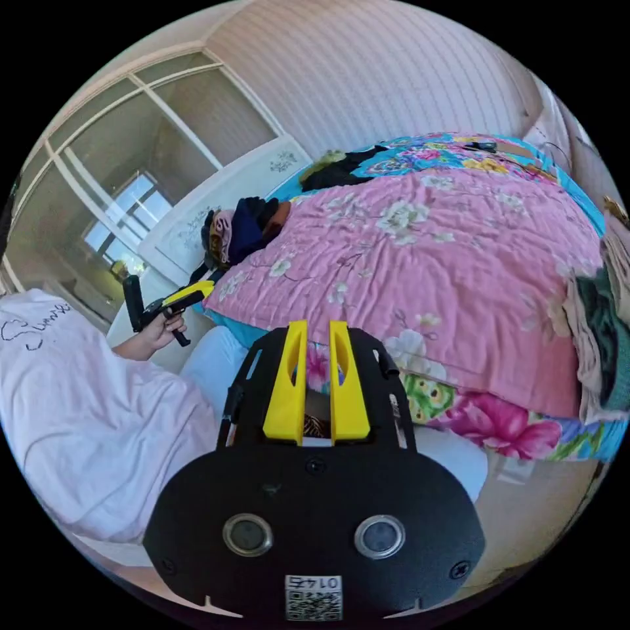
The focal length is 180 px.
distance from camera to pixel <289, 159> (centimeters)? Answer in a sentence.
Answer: Pixel <289, 159> appears at a camera distance of 138.8 centimeters.
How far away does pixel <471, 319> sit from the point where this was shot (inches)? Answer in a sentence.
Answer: The camera sees pixel <471, 319> at a depth of 9.3 inches.
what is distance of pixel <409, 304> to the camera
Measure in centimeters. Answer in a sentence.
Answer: Looking through the camera, pixel <409, 304> is about 30.9 centimeters away.
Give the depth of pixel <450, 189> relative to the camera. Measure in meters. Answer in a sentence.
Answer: Seen from the camera, pixel <450, 189> lies at a depth of 0.403 meters.
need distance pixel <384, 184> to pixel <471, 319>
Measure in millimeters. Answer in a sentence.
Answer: Measured point to point, pixel <384, 184> and pixel <471, 319> are 663 millimeters apart.
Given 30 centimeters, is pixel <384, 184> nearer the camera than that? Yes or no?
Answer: No.
